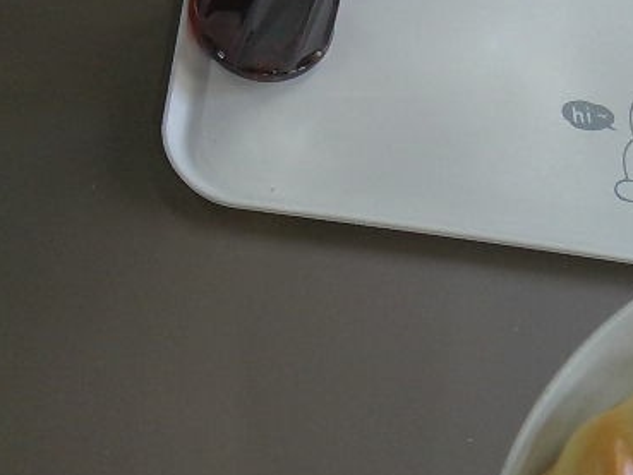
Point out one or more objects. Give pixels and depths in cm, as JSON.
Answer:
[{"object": "cream bunny tray", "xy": [496, 59], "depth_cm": 40.3}]

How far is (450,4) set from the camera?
16.12 inches

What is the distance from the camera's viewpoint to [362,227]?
1.200 feet

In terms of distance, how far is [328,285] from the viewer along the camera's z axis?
355 millimetres

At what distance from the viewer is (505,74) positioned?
400mm

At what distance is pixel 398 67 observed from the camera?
393 millimetres

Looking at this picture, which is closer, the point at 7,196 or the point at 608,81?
the point at 7,196

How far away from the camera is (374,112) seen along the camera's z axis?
38.4 centimetres

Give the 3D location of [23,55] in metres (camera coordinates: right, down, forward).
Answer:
(-0.129, -0.080, 0.373)

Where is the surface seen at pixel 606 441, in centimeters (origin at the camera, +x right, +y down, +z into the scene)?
(6.6, 4.6, 17.4)

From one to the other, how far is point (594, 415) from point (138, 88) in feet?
0.86

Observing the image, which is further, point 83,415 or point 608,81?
point 608,81

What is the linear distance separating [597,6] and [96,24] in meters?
0.25

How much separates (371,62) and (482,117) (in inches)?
2.38

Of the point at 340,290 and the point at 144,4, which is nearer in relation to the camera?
the point at 340,290

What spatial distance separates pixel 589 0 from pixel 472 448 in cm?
24.6

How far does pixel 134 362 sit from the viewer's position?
0.33 m

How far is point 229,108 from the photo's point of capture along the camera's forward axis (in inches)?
14.78
